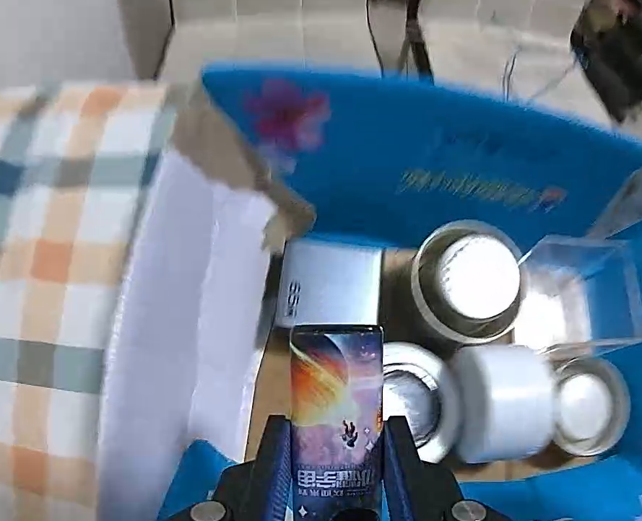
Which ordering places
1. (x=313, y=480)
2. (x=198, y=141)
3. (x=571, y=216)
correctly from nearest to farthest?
(x=313, y=480), (x=198, y=141), (x=571, y=216)

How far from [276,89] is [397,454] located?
7.10 inches

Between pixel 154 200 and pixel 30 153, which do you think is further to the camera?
pixel 30 153

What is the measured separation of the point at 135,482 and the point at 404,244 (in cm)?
21.5

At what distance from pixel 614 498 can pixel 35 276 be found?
16.05 inches

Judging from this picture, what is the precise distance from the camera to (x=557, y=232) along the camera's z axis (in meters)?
0.271

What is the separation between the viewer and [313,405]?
0.352 ft

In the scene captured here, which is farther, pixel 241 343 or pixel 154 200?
pixel 241 343

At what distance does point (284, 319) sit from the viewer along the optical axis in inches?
9.23

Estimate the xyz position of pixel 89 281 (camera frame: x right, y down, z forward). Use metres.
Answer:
(-0.155, 0.011, 0.268)

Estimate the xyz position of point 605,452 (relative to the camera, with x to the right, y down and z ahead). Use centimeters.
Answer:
(19.4, 12.5, 23.3)

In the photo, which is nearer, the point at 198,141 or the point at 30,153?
the point at 198,141

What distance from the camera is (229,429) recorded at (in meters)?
0.231

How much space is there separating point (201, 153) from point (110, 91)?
0.198 metres

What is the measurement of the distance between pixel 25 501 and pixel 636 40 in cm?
193.1

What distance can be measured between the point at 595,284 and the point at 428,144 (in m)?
0.170

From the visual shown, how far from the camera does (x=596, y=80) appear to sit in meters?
1.365

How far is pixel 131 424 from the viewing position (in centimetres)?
15.7

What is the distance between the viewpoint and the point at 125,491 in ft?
0.479

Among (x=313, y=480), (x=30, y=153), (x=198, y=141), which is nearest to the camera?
(x=313, y=480)

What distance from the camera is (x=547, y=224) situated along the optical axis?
0.877ft

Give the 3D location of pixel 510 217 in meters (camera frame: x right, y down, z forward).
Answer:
(0.121, -0.030, 0.266)

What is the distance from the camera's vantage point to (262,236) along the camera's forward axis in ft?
0.857
